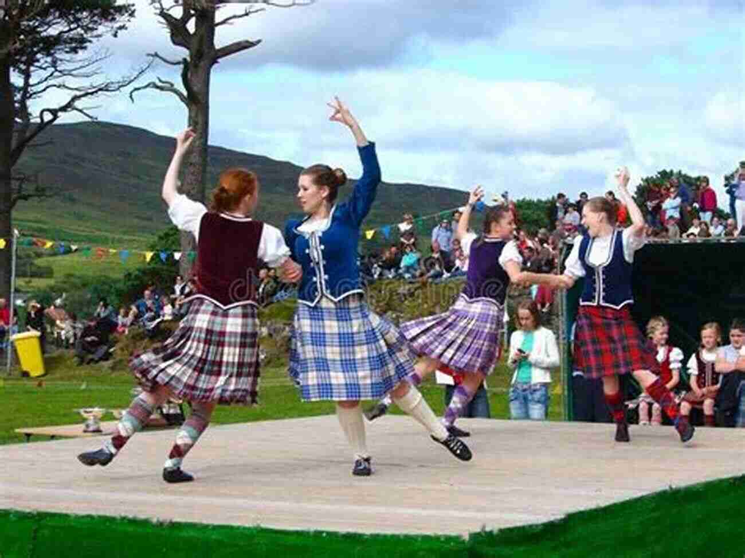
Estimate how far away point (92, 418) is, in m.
10.070
